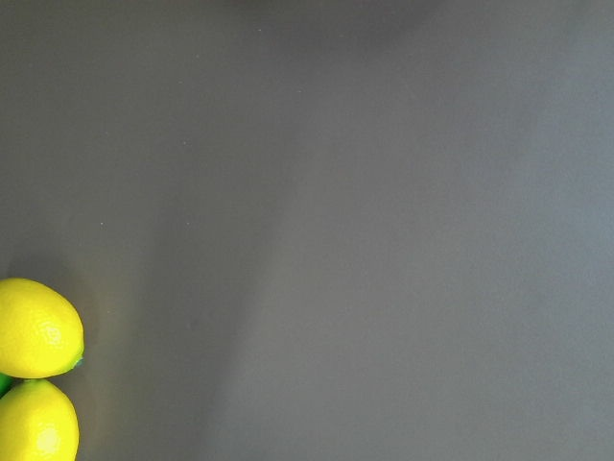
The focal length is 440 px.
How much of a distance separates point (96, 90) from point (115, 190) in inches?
3.23

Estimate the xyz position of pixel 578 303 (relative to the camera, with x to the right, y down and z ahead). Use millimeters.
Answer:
(216, 59, 354)

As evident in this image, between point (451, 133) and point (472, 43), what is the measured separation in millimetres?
71

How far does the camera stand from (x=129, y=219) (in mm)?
365

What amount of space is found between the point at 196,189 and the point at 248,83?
0.10 m

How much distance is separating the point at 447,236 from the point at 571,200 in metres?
0.10

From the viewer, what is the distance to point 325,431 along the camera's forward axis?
36.8cm

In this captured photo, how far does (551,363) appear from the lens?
0.36 metres

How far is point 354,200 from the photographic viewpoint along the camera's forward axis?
14.02 inches

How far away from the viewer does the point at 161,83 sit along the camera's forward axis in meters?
0.36

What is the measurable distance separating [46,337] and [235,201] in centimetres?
17.2

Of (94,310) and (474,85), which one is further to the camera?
(94,310)

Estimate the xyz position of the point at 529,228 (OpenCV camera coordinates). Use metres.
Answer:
(0.175, -0.001, 0.352)

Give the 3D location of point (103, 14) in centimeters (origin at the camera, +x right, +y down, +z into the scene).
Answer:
(-16.5, -17.2, 35.6)

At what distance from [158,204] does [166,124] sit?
6.5 cm

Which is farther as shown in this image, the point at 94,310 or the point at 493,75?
the point at 94,310

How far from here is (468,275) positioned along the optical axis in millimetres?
356

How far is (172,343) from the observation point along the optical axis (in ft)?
1.21

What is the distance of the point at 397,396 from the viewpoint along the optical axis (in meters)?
0.36

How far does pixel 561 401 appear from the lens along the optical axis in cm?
35.9
